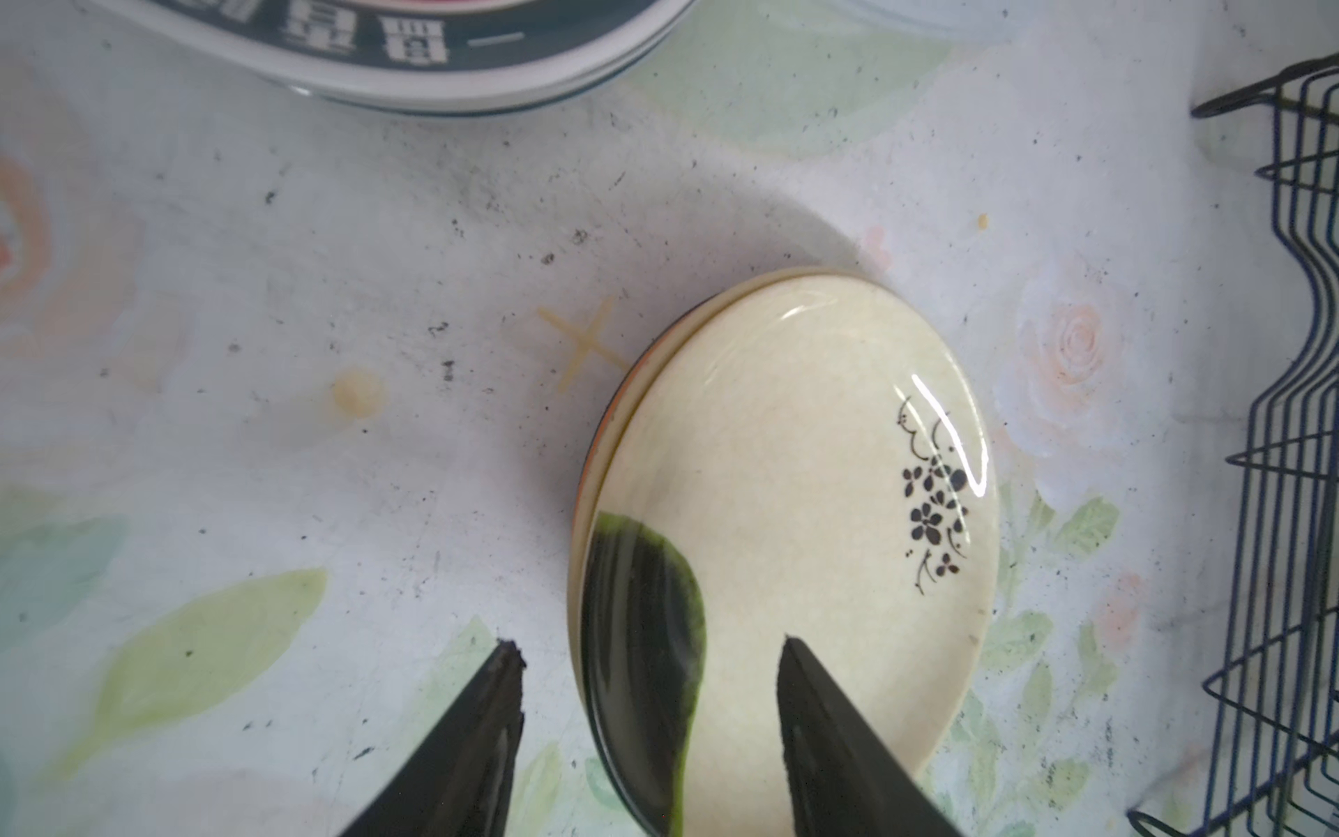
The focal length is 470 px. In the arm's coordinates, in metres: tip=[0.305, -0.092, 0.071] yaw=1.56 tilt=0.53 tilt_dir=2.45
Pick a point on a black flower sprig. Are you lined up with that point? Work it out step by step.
Black flower sprig: pixel (927, 524)
Going straight down, the gripper lands at: (620, 626)
Gap right in the image ≈ 0.119 m
Gap up in the image ≈ 0.005 m
Image right, in the arm's axes = (cos(yaw), sin(yaw)) = (cos(1.56), sin(1.56)) = (0.011, 1.000)
Image up, in the arm's axes = (-sin(yaw), cos(yaw)) = (-1.000, 0.011)
Move = gap right × image right + gap up × image up = 0.119 × (0.011, 1.000) + 0.005 × (-1.000, 0.011) = (-0.004, 0.119) m
Target = tip + move = (0.305, -0.092) + (-0.004, 0.119) = (0.301, 0.027) m
Distance to move = √((-0.004)² + 0.119²) = 0.119 m
Lined up (within 0.02 m)? 0.119 ≥ 0.02, so no
